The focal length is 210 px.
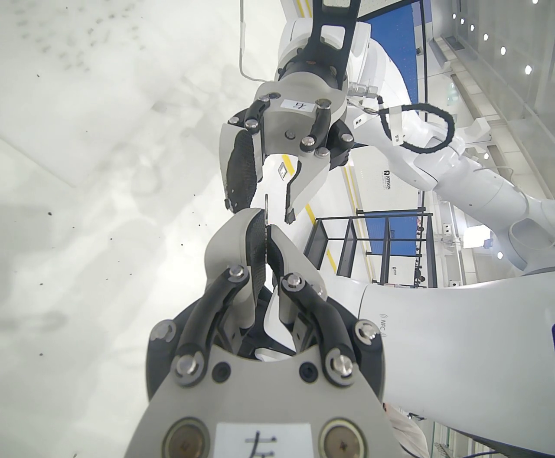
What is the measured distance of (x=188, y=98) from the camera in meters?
0.245

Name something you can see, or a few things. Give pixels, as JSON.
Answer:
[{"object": "key", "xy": [266, 204]}]

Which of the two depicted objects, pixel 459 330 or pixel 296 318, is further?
pixel 459 330

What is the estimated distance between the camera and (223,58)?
29.1 centimetres

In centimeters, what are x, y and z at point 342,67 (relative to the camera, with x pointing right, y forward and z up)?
(6.1, 16.7, 13.5)

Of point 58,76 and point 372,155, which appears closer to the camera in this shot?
point 58,76

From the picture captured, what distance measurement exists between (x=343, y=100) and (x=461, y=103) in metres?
6.745

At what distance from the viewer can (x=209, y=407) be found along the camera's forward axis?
52mm

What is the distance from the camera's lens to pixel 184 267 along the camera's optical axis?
25.3 cm

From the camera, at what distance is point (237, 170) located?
0.421 ft

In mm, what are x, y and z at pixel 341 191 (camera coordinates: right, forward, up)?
(1288, 3688, 667)

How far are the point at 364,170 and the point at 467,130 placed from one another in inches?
124.30

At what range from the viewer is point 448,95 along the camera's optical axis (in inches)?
177.30

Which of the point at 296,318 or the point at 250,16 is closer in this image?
the point at 296,318

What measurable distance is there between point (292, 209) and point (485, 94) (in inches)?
275.44

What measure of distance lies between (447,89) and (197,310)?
6901mm

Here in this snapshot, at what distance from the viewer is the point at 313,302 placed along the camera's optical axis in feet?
0.270

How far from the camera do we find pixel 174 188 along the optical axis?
0.237 meters
